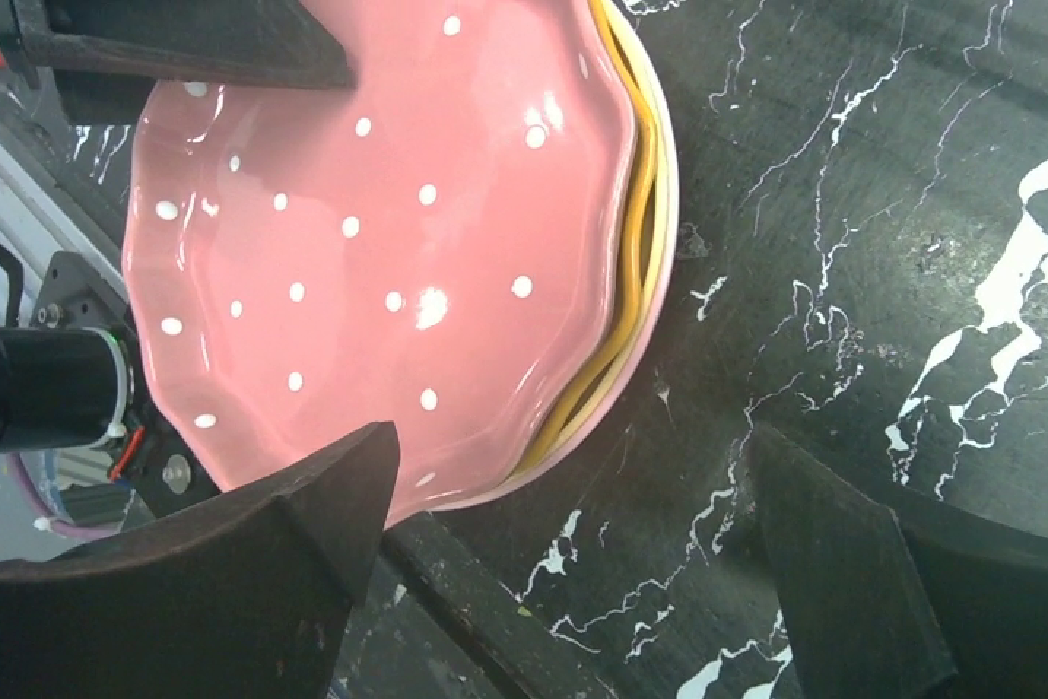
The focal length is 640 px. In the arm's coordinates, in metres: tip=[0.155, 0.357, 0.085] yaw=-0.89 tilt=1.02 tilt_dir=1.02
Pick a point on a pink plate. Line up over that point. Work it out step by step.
Pink plate: pixel (371, 242)
Going straight down, the gripper lands at: (655, 418)
Offset right in the picture: about -0.076 m
Offset up in the picture: about 0.057 m
Picture right, in the arm's axes = (cos(yaw), sin(yaw)) = (cos(-0.89), sin(-0.89)) = (0.629, -0.777)
Picture up, in the arm's axes = (-sin(yaw), cos(yaw)) = (0.777, 0.629)
Move = offset right * picture right + offset up * picture up = -0.076 * (0.629, -0.777) + 0.057 * (0.777, 0.629) = (-0.004, 0.095) m
Target = tip + move = (0.155, 0.357) + (-0.004, 0.095) = (0.151, 0.452) m
Distance to move = sqrt((-0.004)^2 + 0.095^2) = 0.095 m
Lined up already (within 0.02 m)? 0.095 >= 0.02, so no
